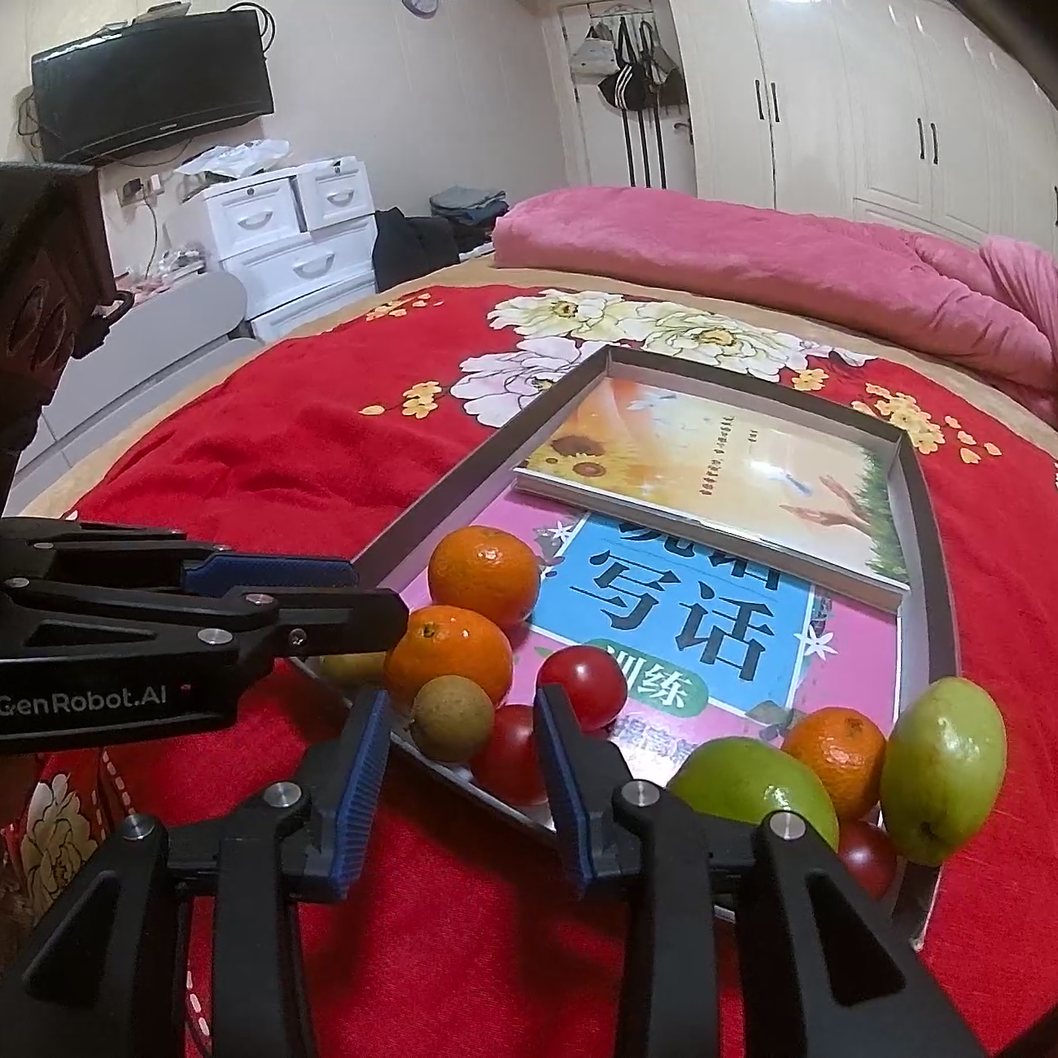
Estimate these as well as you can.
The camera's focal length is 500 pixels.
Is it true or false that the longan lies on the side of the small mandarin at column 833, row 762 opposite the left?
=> false
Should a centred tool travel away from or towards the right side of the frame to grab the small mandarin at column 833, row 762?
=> towards
